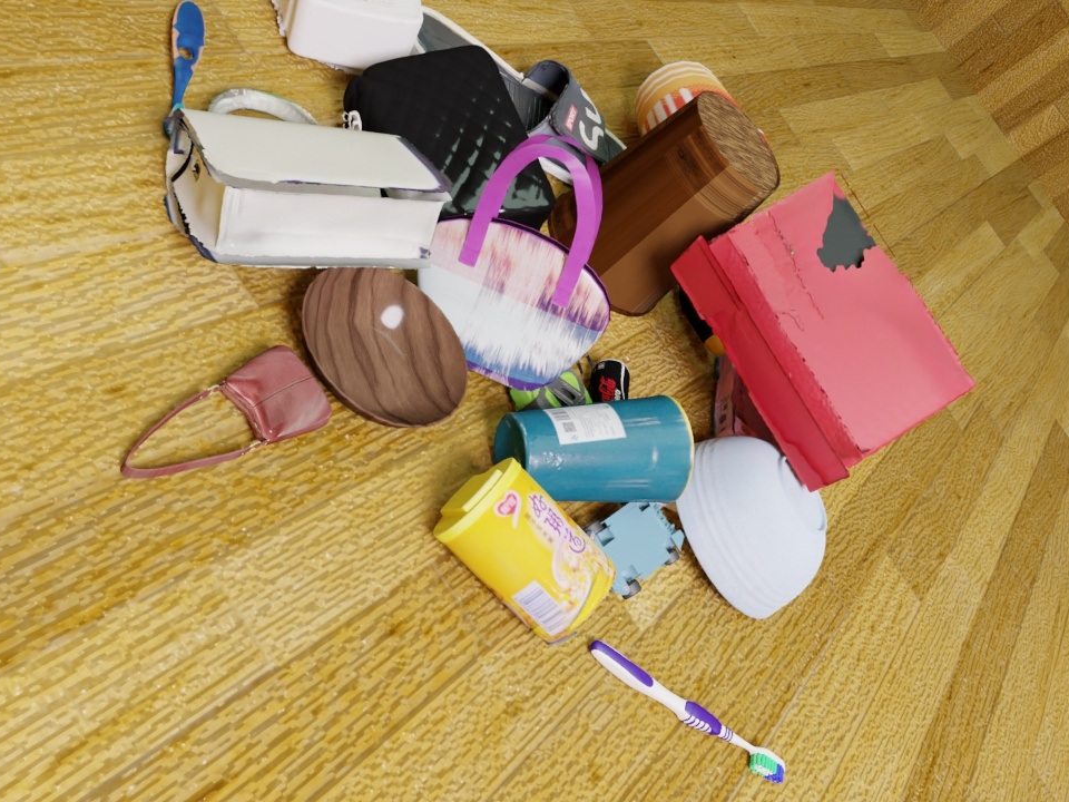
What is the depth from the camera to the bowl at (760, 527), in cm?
80.9
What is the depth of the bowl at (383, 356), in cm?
64.9
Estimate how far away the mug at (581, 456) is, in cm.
70.1
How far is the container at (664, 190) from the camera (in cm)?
88.1
